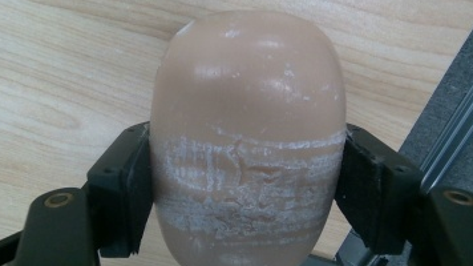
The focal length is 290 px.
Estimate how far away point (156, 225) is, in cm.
15.7
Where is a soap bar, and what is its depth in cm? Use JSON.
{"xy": [247, 120], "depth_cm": 7.1}
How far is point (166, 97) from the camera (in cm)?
7.5
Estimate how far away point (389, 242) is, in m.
0.073
